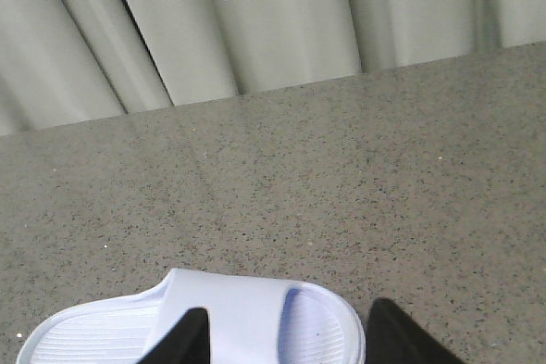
Q: Measure how far the slipper at (287,338) sits above or below the gripper's centerline in the wrist view. Round it.
A: Just 0.10 metres down.
Q: Distance of the slipper at (287,338) from the lens? Round it.
A: Its depth is about 0.28 metres.
